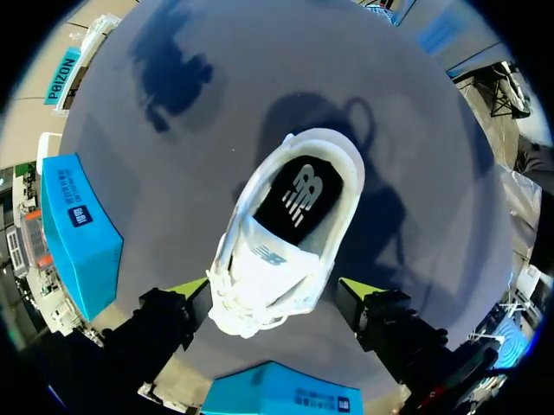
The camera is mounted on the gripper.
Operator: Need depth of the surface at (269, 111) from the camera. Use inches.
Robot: 7.9
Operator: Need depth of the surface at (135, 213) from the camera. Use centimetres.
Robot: 26.5
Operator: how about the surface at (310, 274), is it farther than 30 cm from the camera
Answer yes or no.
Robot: No.
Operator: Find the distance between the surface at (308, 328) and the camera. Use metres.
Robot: 0.263
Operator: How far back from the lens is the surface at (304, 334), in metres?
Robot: 0.268
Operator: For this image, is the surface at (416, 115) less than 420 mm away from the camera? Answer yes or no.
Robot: Yes.
